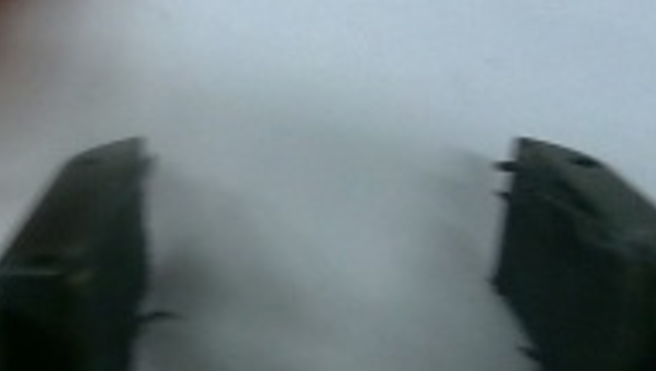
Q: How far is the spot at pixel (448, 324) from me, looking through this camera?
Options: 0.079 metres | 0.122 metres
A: 0.122 metres
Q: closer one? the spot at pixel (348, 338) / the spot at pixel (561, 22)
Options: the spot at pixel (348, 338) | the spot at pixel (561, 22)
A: the spot at pixel (348, 338)
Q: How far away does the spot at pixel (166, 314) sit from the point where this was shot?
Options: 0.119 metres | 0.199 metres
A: 0.119 metres
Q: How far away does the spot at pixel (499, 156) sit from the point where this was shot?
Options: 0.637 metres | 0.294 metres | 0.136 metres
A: 0.136 metres
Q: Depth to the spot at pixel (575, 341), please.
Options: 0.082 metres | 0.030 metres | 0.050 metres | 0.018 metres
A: 0.082 metres
